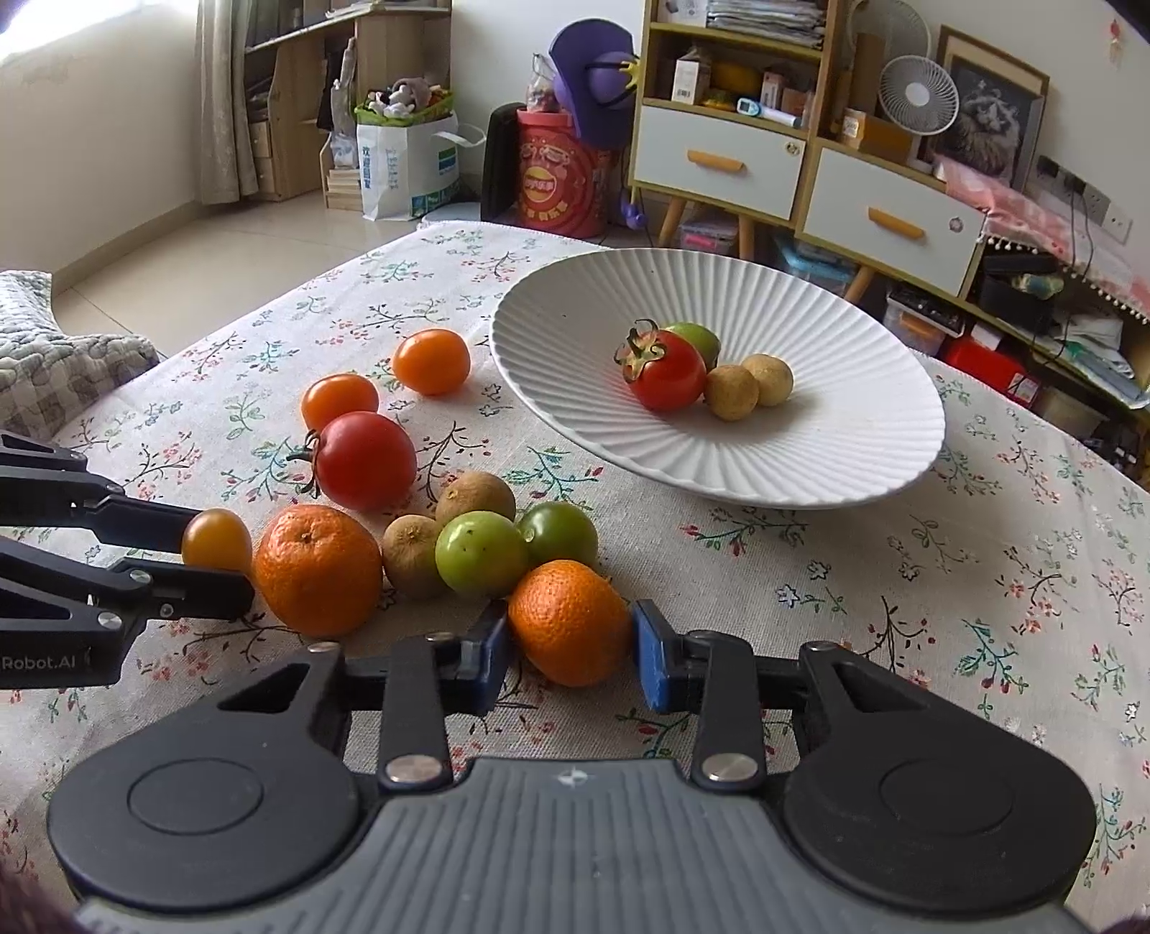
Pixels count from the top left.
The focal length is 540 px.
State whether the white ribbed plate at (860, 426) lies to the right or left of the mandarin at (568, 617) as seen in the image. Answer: right
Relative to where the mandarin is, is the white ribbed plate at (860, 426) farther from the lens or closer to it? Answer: farther
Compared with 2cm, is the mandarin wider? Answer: yes
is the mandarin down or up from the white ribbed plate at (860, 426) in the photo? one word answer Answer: down
